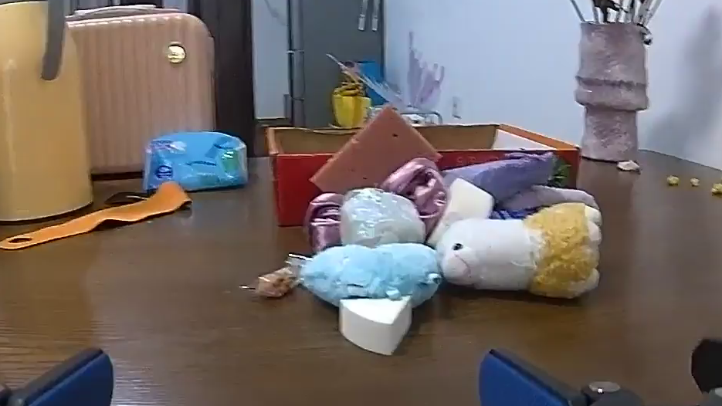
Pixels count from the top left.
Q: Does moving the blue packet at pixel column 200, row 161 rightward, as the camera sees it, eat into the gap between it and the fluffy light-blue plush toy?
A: yes
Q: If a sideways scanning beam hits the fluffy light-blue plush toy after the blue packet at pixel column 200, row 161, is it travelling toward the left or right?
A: right
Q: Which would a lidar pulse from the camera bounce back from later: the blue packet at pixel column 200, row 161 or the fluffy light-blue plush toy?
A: the blue packet
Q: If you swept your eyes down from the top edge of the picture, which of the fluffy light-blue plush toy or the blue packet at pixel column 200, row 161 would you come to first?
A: the blue packet
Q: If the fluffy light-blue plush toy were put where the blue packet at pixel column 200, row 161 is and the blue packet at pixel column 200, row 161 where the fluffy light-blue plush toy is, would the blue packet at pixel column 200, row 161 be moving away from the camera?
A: no
